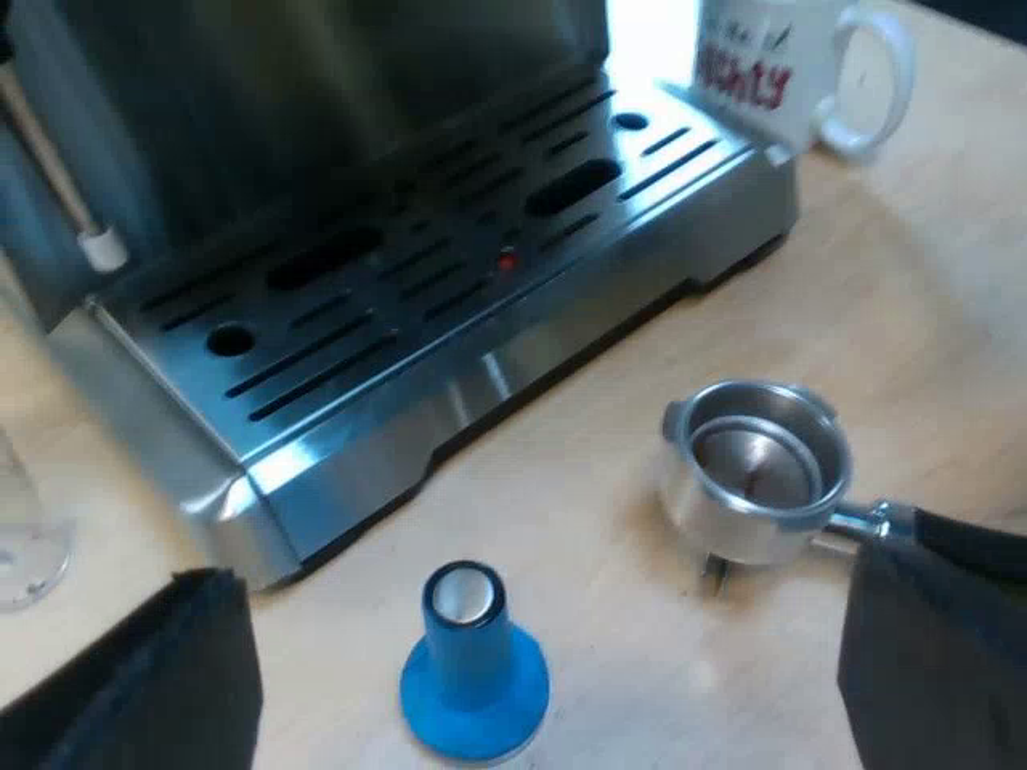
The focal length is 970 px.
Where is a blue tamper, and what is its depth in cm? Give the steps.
Position in the image: (475, 677)
Edges: (415, 647), (547, 682)
Apparent size = √((547 − 415)² + (682 − 647)²) = 137 px
Real size ≈ 4.6 cm
Distance = focal length × real size / apparent size = 970 × 4.6 / 137 = 32.6 cm
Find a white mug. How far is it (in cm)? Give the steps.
Position in the image: (767, 56)
Edges: (695, 78), (913, 78)
Apparent size = 913 − 695 = 218 px
Real size ≈ 11.3 cm
Distance = focal length × real size / apparent size = 970 × 11.3 / 218 = 50.3 cm
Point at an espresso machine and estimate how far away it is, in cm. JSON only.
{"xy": [387, 215], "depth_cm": 42.5}
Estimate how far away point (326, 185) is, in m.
0.44
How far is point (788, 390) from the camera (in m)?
0.35
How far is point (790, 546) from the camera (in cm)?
32.0
